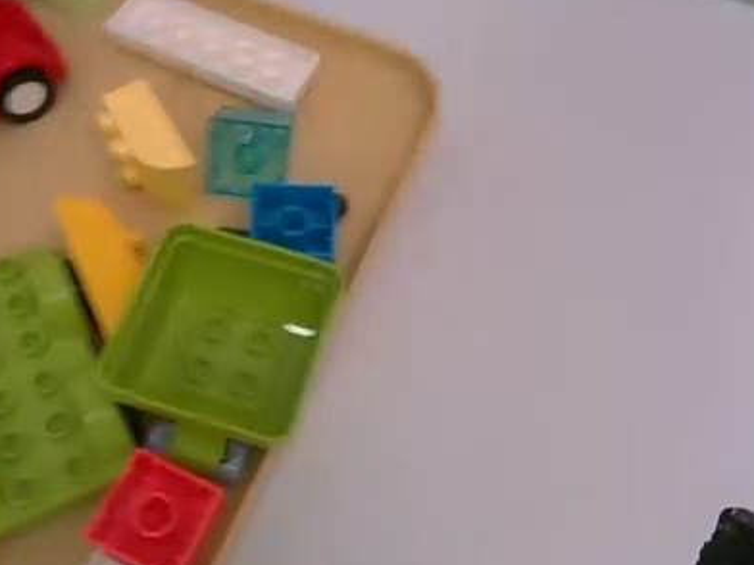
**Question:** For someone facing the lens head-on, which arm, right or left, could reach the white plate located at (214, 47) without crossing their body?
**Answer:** right

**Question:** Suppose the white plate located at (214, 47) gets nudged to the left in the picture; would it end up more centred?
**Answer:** no

